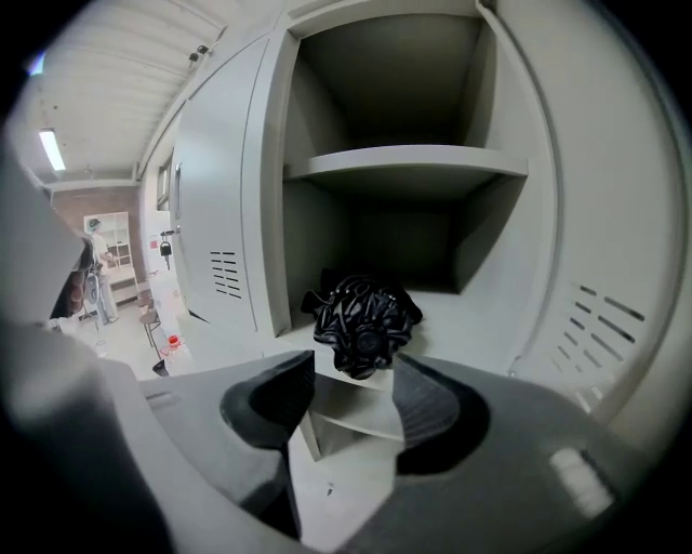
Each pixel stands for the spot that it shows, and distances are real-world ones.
- need distance the spot at pixel (334,140) to the spot at pixel (253,202)
Answer in a sentence.
- The direct distance between the spot at pixel (334,140) and the spot at pixel (253,202) works out to 11.1 in.
- How far back from the lens is the spot at pixel (295,259)? Answer in a sentence.
- Relative to the camera, the spot at pixel (295,259) sits at a depth of 9.6 in.
- How much distance separates the camera from the spot at pixel (260,141)? Answer in a sentence.
- Relative to the camera, the spot at pixel (260,141) sits at a depth of 5.0 in.
- Checking: how far is the spot at pixel (253,202) from my camera right now? Tell me briefly.
- The spot at pixel (253,202) sits 5.8 in from the camera.
- Give an estimate of the distance between the spot at pixel (295,259) and the spot at pixel (260,141). Answer in a sentence.
- A string stretched from the spot at pixel (295,259) to the spot at pixel (260,141) would measure 6.4 in.
- Quick one: the spot at pixel (273,319) or the spot at pixel (334,140), which is farther out from the camera? Answer in a sentence.
- Given the spot at pixel (334,140) and the spot at pixel (273,319), the farther one from the lens is the spot at pixel (334,140).
- The spot at pixel (301,399) — depth? Answer in a sentence.
- The spot at pixel (301,399) has a depth from the camera of 3.1 in.
